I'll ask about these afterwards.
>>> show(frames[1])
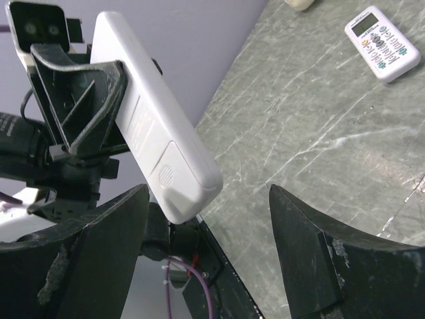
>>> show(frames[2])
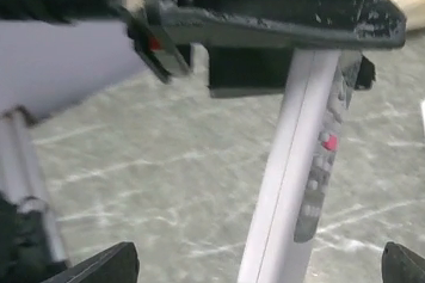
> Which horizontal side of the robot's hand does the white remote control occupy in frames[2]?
Right.
